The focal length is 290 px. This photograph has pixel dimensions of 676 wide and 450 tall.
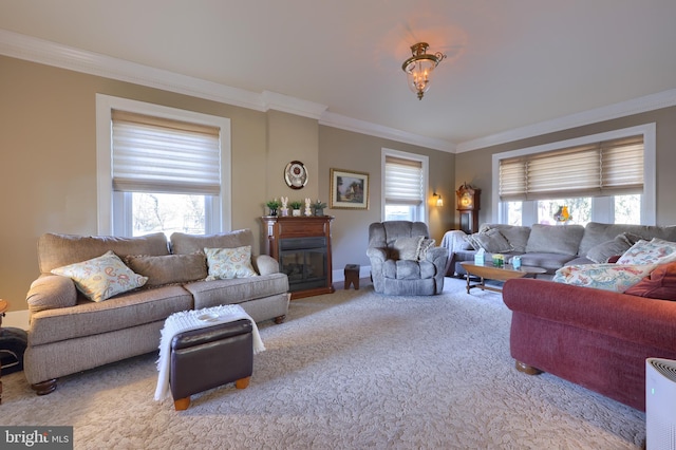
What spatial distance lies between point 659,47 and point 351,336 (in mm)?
4081

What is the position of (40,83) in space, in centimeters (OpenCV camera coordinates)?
(-292, -138, 280)

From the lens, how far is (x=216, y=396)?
1786 millimetres

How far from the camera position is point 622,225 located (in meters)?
3.99

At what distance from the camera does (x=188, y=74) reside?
339cm

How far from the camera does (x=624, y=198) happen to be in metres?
4.37

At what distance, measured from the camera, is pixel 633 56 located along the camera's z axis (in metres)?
2.94

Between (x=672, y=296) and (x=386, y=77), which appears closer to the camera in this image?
(x=672, y=296)

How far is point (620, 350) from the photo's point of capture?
61.6 inches

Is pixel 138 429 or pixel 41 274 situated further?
pixel 41 274

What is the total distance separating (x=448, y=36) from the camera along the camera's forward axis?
2.62 metres

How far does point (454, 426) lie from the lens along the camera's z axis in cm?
152

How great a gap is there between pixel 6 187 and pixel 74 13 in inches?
67.2

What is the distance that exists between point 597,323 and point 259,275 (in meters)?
2.74

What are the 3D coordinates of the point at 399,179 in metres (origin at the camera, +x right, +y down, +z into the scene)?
(1.25, -0.93, 5.76)

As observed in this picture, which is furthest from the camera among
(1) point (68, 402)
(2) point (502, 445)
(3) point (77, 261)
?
(3) point (77, 261)

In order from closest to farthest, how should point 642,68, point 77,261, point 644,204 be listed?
point 77,261 < point 642,68 < point 644,204

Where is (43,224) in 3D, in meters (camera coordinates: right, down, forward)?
(-2.91, -0.01, 2.82)

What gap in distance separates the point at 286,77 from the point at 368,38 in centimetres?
120

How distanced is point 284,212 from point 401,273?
183 cm

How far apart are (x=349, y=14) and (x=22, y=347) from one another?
3567mm

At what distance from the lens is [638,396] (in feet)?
4.96
